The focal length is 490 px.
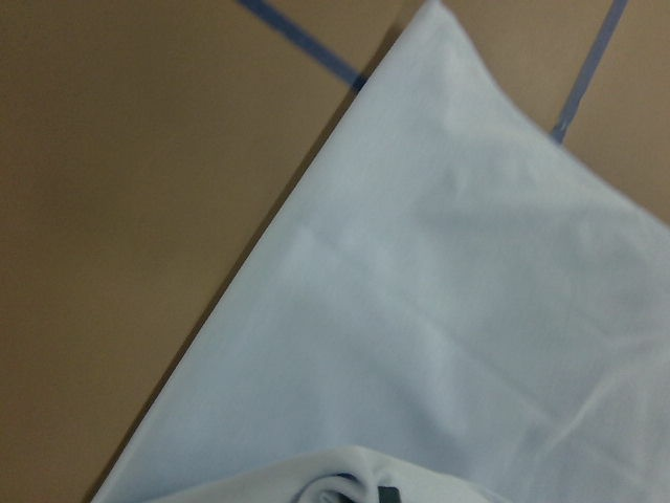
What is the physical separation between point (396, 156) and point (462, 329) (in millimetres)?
109

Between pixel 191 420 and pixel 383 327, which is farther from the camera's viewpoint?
pixel 383 327

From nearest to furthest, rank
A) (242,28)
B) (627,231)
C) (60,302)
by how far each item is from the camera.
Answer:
1. (60,302)
2. (242,28)
3. (627,231)

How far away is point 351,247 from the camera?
27.2 centimetres

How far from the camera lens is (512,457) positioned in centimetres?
29.5

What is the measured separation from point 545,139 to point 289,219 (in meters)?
0.174

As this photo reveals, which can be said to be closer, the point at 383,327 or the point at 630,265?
the point at 383,327

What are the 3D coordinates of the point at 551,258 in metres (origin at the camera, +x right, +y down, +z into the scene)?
(0.136, 0.002, 0.308)

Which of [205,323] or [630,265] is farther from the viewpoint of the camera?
[630,265]

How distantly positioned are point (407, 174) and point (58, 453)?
0.755ft

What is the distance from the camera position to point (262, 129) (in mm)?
262

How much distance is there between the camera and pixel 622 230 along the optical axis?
1.052ft

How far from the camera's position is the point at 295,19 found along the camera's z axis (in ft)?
0.884

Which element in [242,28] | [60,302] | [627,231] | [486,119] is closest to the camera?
[60,302]

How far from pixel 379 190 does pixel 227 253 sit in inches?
3.62

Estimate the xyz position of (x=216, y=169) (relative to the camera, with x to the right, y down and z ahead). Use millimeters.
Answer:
(-63, -45, 255)

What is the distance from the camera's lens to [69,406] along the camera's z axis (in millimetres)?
234

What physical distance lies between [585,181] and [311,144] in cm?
18.3

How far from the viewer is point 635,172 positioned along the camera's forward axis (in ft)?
1.093

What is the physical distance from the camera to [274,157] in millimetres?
264

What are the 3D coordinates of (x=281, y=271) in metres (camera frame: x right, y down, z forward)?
(-0.029, 0.009, 0.262)

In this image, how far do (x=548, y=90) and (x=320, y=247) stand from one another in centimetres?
18.5

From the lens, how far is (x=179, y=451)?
0.245 m
